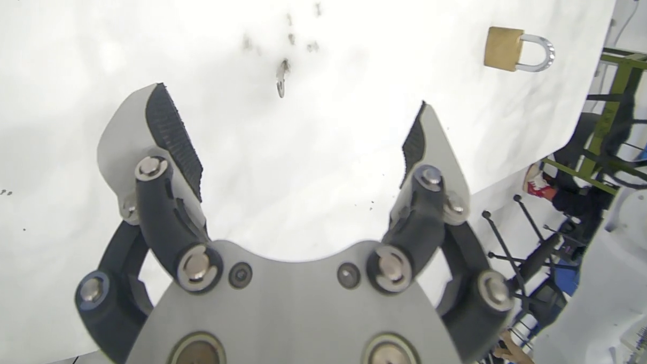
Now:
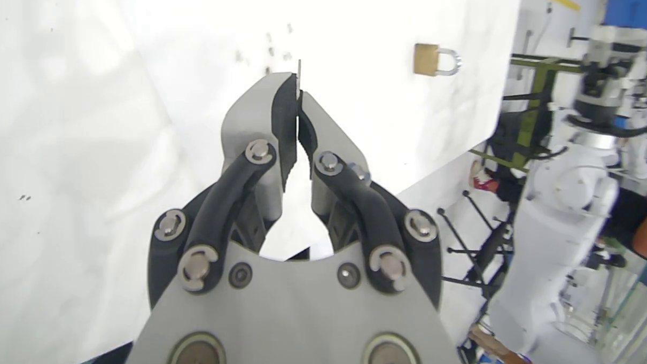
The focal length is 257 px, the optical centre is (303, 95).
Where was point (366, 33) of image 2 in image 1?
[426, 12]
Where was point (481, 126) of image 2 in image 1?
[557, 134]
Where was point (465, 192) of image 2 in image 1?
[517, 197]
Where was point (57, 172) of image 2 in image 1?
[38, 168]
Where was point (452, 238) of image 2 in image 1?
[495, 243]
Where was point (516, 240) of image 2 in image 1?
[583, 272]
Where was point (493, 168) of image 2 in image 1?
[552, 173]
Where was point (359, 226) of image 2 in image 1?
on the gripper
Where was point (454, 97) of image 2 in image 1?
[530, 97]
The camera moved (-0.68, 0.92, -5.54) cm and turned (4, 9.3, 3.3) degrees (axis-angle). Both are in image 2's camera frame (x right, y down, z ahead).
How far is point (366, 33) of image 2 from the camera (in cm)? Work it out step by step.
In image 1: (426, 12)
Lens distortion: small
With the camera's turn undone = (426, 12) rotated by (-4, -9.3, -3.3) degrees = (372, 30)
Shift in x = 372 − 366 = 6 px, too small to triangulate
Estimated depth ≈ 30.4 cm
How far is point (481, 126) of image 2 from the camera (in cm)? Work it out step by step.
In image 1: (557, 134)
Lens distortion: too large to triangulate
Estimated depth ≈ 58.3 cm
